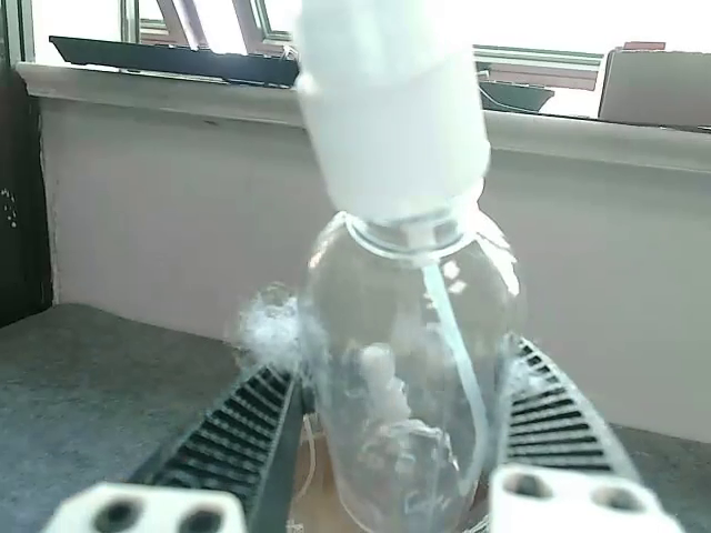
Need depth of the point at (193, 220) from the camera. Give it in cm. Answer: 54.0
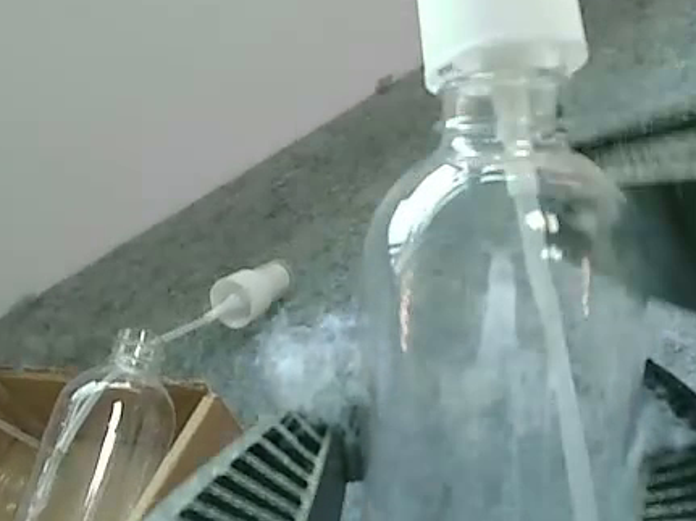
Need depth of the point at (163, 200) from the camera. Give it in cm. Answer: 47.1
